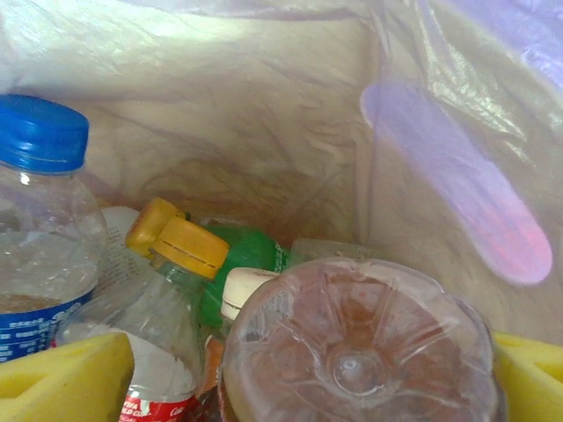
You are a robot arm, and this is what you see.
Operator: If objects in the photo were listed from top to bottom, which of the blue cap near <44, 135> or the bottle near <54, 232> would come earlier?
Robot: The blue cap
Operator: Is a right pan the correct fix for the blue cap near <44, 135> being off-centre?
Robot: No
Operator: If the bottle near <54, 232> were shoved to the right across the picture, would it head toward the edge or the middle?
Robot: The middle
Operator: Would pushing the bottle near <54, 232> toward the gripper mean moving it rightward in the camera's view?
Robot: Yes
